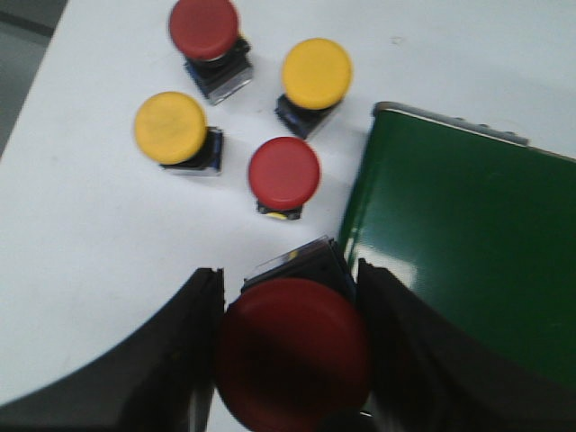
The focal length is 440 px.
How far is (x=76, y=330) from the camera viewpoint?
0.295 metres

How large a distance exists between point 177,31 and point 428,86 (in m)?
0.174

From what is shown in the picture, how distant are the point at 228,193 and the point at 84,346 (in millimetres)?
137

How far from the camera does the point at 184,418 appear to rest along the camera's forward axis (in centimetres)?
7.5

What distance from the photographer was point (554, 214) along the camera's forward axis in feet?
0.762

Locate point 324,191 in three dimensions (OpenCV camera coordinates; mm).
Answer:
(24, -4, 303)

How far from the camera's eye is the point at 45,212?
11.96 inches

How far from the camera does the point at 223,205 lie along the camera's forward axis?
30.3 cm

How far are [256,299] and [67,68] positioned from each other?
0.281m

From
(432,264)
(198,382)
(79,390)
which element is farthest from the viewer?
(432,264)

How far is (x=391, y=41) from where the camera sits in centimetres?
31.7

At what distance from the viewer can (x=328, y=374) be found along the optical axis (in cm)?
10.1

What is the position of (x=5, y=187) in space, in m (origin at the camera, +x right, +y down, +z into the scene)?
(-0.193, -0.007, 0.306)

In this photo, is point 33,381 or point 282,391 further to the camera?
point 33,381

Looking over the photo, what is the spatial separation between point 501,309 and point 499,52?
0.186 meters

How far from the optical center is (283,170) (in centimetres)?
22.9

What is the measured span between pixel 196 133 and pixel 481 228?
6.13 inches

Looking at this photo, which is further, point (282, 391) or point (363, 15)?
point (363, 15)

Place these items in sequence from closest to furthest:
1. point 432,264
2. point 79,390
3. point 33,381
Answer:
point 79,390 → point 432,264 → point 33,381

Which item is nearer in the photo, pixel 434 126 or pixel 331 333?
pixel 331 333

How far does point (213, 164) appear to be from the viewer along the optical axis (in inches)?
11.23

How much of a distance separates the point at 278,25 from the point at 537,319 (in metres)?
0.245

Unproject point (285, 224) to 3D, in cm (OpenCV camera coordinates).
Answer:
(-0.2, 1.8, 30.1)
